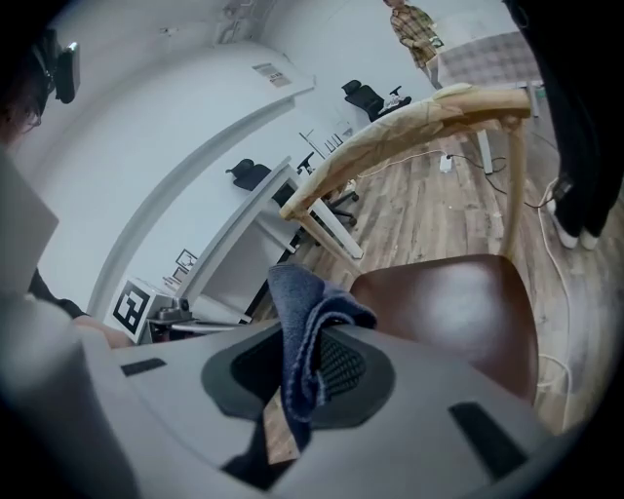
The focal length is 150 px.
(1) In this picture, how far from the camera is the spot at (267, 206) (m)? Leave out the unit.
Solution: 1.577
(2) quick check: the spot at (396, 199) or the spot at (324, 328) closer to cam?
Solution: spot at (324, 328)
(3) Using depth, how far is the spot at (231, 343) from the spot at (267, 206) (m)? Leave out the unit.
Solution: 1.651
(4) the depth at the spot at (231, 343) (m)? Leave out the unit.
Solution: 0.061
